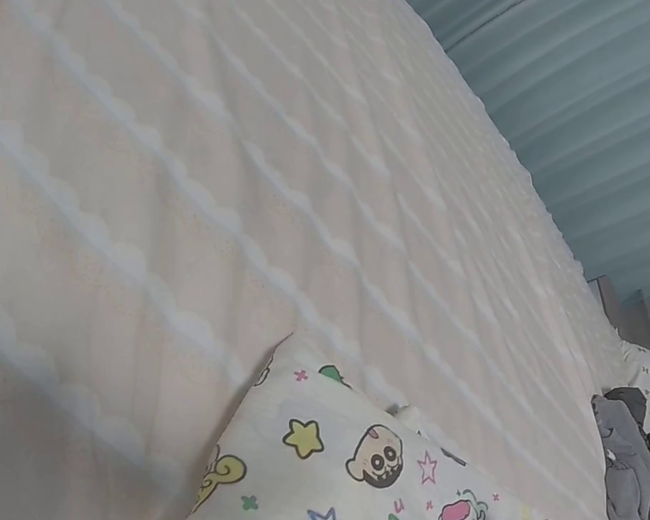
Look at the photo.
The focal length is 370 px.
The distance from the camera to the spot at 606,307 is 147.6 cm.
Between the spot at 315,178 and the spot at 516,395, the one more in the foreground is the spot at 315,178.
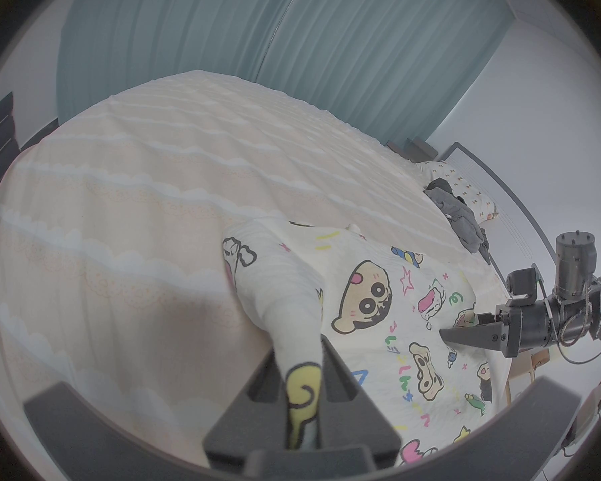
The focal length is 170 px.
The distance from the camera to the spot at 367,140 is 85.4 cm.
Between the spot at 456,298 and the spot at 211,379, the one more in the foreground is the spot at 211,379.
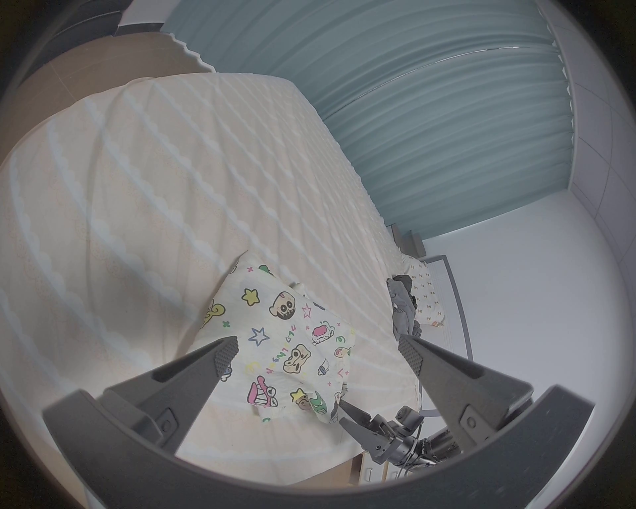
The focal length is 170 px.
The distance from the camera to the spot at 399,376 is 69.9 cm.
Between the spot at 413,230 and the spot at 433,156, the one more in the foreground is the spot at 433,156.
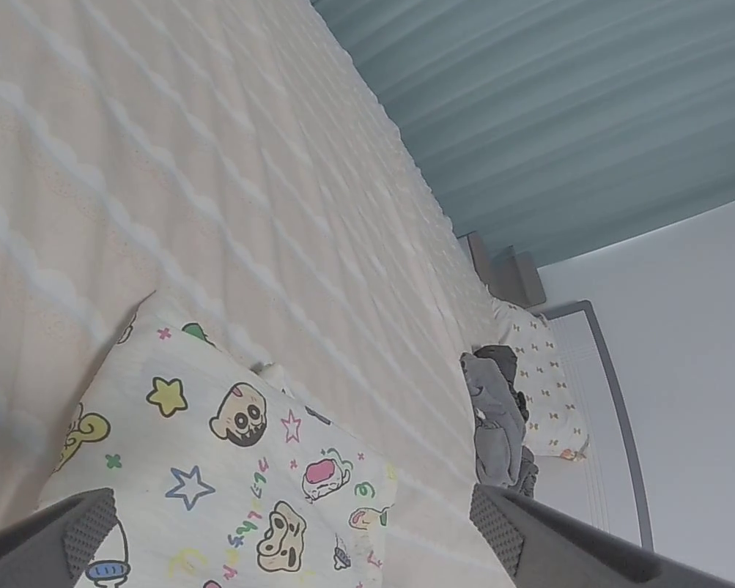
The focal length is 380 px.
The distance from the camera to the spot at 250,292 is 33.1 cm.
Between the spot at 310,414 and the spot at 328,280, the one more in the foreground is the spot at 310,414.
